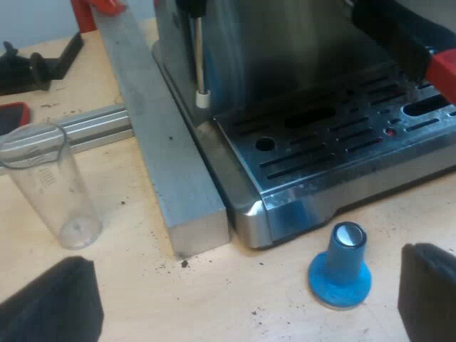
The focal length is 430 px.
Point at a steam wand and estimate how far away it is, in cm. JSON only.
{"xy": [201, 64], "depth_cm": 38.0}
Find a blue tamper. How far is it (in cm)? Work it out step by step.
Location: (340, 268)
Edges: (310, 264), (366, 264)
Size in the image = 366 − 310 = 56 px
Real size ≈ 4.5 cm
Distance from the camera = focal length × real size / size in the image = 430 × 4.5 / 56 = 34.6 cm
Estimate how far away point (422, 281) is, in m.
0.105
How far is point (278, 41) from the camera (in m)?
0.404
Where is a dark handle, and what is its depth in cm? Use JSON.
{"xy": [395, 35], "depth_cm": 25.5}
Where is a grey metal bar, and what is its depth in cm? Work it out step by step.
Location: (160, 135)
Edges: (135, 134), (183, 117)
Size in the image = √((183 − 135)² + (134 − 117)²) = 51 px
Real size ≈ 5.1 cm
Distance from the camera = focal length × real size / size in the image = 430 × 5.1 / 51 = 43.0 cm
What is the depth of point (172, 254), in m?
0.391
